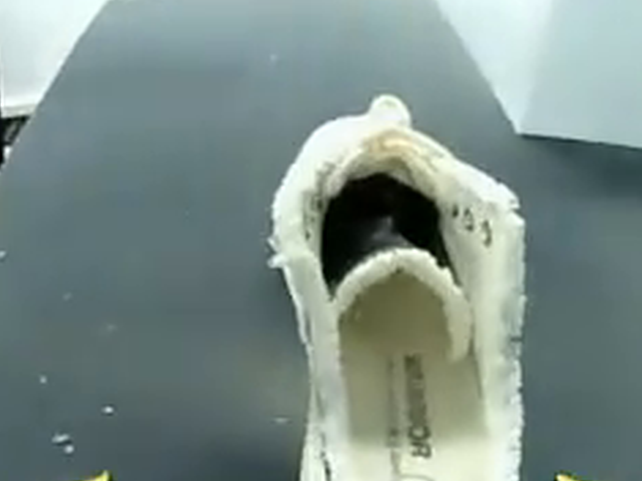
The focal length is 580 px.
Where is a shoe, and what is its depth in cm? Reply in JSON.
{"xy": [400, 241], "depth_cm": 22.3}
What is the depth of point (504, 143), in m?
0.426
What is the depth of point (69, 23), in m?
1.451
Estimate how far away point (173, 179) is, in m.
0.362
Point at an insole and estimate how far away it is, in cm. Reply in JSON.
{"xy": [419, 424], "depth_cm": 22.5}
